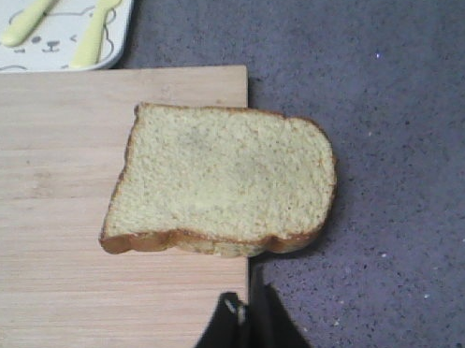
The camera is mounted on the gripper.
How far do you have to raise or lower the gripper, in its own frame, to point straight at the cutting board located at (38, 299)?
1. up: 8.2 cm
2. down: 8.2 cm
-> 2.
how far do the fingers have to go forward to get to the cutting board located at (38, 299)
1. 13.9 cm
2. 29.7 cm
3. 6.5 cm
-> 1.
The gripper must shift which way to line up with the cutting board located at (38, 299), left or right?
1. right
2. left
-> 2.
